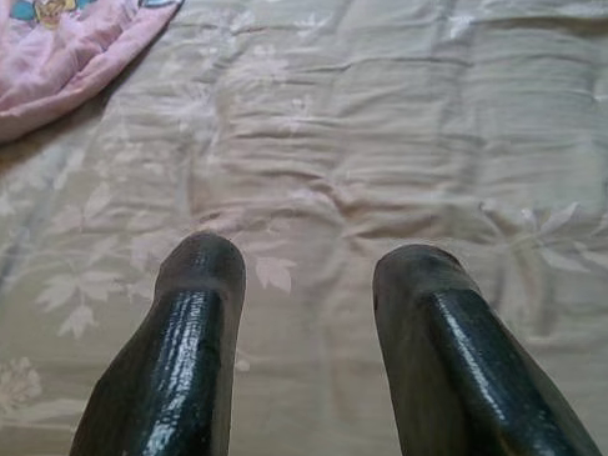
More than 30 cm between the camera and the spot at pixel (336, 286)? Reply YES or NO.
YES.

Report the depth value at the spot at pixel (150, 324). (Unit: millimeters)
69 mm.

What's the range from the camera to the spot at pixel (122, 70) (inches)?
24.3 in.

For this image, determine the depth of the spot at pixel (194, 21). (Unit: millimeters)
680 mm.

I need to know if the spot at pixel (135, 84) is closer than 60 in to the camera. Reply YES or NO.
YES.

